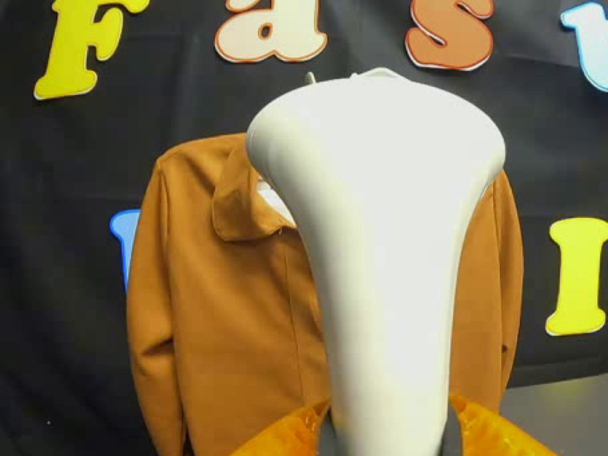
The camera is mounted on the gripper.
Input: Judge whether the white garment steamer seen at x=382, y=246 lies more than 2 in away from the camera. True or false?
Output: true
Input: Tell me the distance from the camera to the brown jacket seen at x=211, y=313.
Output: Somewhere near 17.2 in.
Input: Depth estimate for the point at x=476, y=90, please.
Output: Depth: 32.1 in.
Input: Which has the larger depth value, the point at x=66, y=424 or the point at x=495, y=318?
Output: I think the point at x=66, y=424.
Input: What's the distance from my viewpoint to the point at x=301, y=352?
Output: It's about 17.1 in away.
